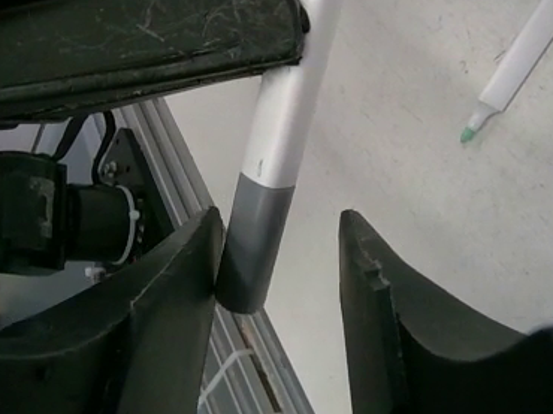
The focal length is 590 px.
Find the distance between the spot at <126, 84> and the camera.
11.8 centimeters
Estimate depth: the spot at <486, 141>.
25.1 centimeters
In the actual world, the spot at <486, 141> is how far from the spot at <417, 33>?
7.1 centimeters
